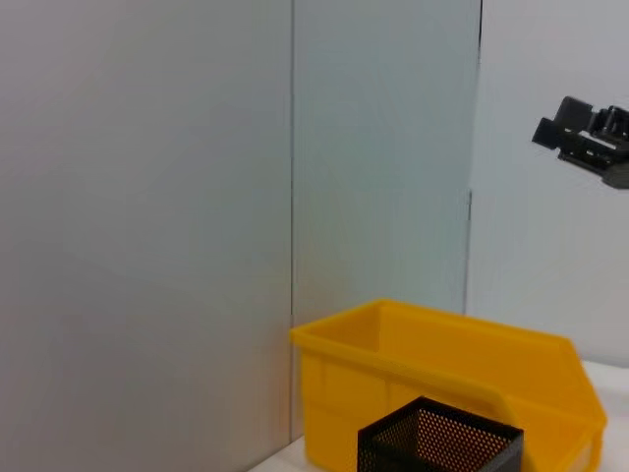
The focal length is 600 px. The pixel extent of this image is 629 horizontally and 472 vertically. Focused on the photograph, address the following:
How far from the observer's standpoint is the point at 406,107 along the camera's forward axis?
2.173 ft

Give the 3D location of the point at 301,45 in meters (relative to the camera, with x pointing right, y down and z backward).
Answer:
(-0.006, -0.164, -0.509)

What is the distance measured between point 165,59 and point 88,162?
91 mm

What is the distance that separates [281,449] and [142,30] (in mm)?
365

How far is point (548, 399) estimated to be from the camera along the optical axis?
0.49m

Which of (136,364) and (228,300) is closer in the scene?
(136,364)

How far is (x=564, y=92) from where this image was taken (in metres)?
0.75

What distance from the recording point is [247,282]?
485 mm

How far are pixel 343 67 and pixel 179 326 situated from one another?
28.5 cm

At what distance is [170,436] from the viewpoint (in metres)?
0.44

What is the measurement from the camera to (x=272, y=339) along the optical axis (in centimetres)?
51.7

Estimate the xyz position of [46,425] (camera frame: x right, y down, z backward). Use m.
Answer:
(-0.156, 0.112, -0.361)

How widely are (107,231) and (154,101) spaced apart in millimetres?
93

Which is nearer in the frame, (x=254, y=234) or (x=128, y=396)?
(x=128, y=396)

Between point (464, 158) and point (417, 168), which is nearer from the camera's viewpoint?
point (417, 168)

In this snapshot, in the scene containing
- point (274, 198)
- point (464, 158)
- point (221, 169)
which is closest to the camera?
point (221, 169)

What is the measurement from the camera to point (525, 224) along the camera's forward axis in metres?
0.80

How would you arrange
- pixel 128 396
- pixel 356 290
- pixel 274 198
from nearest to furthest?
pixel 128 396, pixel 274 198, pixel 356 290

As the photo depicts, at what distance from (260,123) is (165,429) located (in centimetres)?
24.3

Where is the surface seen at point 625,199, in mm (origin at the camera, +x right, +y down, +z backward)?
(383, -48, -730)

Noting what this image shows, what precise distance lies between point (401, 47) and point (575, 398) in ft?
1.26

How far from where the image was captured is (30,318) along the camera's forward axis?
13.76 inches

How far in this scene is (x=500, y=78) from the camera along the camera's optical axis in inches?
31.24
